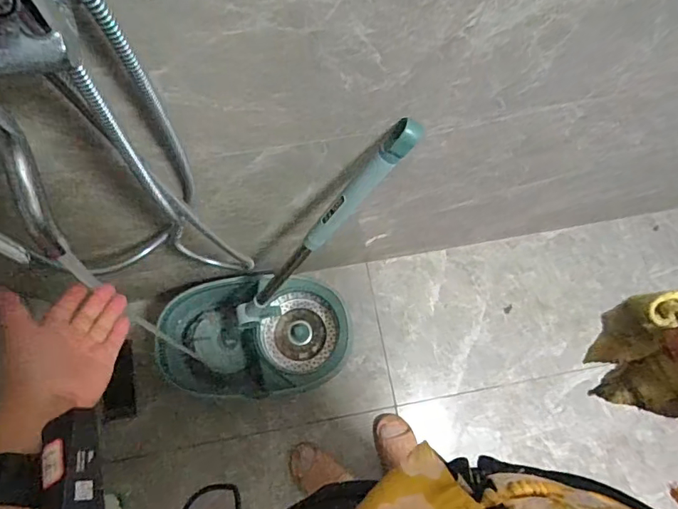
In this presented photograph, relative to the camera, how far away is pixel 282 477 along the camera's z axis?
1221 mm

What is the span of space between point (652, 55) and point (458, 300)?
0.860 metres

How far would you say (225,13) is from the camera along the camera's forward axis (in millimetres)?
399

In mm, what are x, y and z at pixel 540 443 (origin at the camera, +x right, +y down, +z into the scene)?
(520, 488, 1283)

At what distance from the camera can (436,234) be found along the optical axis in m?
1.220

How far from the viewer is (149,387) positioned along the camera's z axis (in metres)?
1.229

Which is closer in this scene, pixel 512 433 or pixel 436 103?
pixel 436 103

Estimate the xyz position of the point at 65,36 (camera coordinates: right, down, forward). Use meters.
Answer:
(-0.170, -0.136, 0.304)

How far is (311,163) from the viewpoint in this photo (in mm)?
693

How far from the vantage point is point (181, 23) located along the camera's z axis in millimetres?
401

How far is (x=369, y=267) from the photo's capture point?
1.351m

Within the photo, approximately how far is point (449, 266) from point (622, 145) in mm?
578

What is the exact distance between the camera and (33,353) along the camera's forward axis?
0.389 m

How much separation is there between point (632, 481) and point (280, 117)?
1.313 metres

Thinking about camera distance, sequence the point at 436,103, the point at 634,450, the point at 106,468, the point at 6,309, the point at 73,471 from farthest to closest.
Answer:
the point at 634,450, the point at 106,468, the point at 436,103, the point at 6,309, the point at 73,471

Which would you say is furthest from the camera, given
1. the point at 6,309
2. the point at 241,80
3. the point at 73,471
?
the point at 241,80

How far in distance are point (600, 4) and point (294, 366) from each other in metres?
0.944

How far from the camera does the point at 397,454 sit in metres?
1.224

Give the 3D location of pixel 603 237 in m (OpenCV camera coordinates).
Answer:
(0.755, -0.048, 1.426)

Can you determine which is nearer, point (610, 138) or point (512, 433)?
point (610, 138)

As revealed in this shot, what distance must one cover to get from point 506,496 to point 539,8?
424 millimetres

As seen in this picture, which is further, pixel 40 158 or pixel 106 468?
pixel 106 468

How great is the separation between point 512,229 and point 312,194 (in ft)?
2.231
